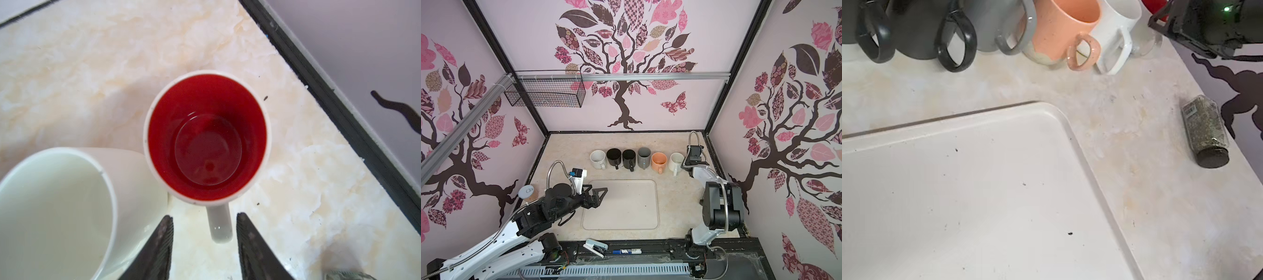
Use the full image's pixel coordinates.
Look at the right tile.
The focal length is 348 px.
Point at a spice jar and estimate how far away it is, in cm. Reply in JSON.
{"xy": [1205, 133], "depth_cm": 54.9}
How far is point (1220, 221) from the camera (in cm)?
51.3
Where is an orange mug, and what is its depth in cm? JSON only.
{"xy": [1065, 22], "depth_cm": 42.2}
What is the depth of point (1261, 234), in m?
0.544
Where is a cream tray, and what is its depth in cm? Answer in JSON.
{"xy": [886, 247], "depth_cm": 29.5}
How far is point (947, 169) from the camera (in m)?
0.353
